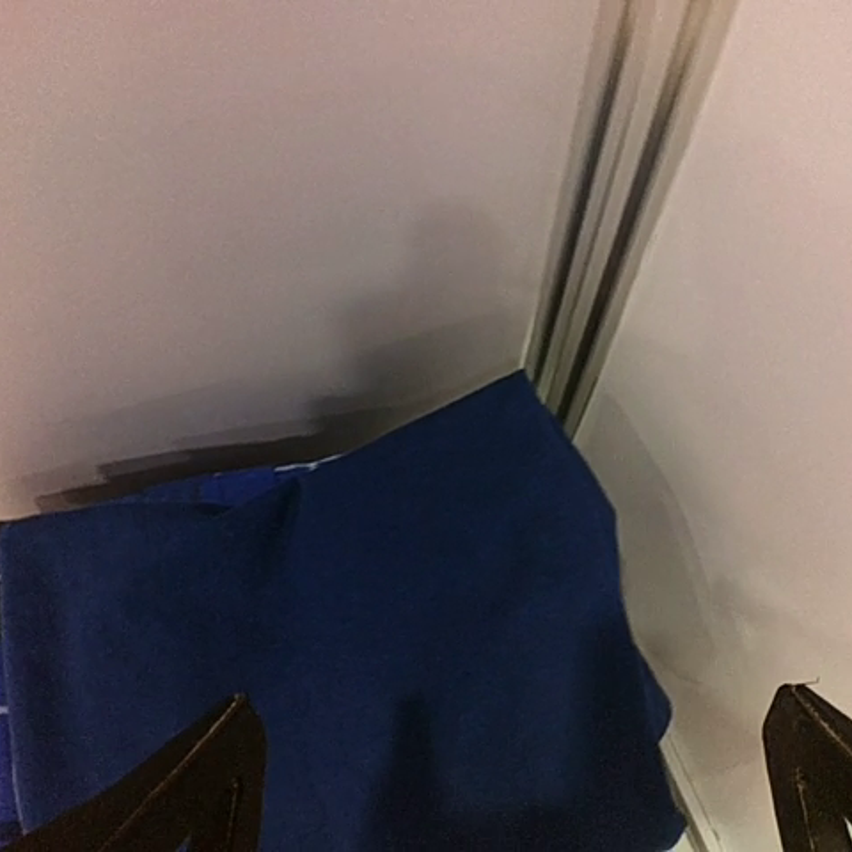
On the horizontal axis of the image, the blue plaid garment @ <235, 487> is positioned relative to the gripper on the left.
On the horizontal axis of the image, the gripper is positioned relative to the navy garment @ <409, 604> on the right.
